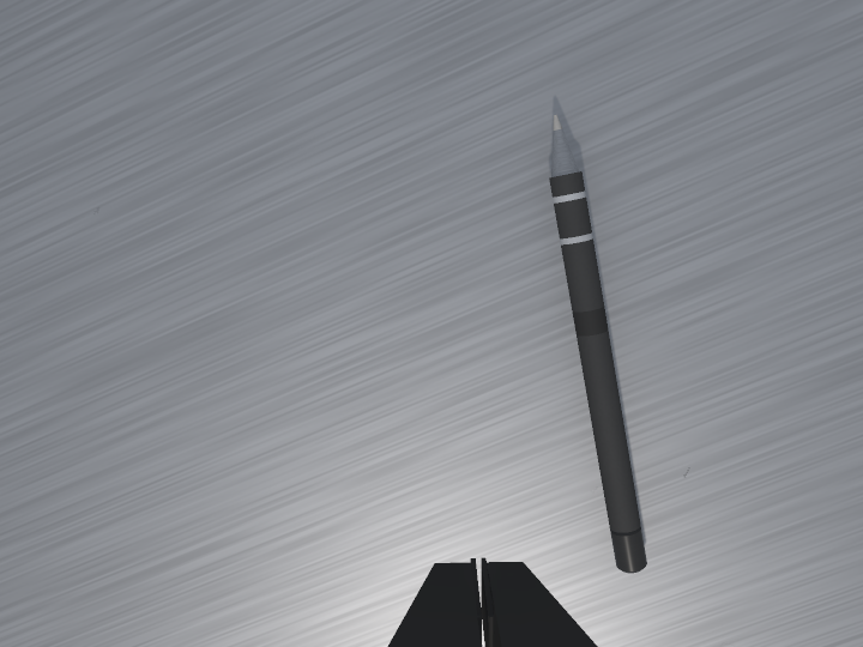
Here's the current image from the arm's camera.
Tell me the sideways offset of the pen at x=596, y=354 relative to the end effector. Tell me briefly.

Just about 3.6 cm right.

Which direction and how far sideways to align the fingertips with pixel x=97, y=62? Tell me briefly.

9.9 cm left, more or less.

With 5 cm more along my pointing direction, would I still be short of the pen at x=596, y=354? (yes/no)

yes

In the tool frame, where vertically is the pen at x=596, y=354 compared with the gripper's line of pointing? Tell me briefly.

Roughly 1.9 cm up.

